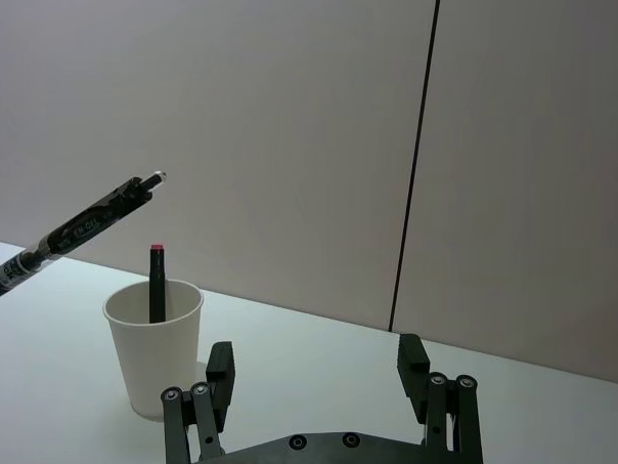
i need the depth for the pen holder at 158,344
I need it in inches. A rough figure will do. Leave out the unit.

14

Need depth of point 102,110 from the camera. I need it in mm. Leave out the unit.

590

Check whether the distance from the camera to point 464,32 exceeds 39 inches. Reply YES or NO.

NO

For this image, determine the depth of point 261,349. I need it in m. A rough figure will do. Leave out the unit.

0.50

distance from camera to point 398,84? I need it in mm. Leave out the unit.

451

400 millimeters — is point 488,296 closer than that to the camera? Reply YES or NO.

NO

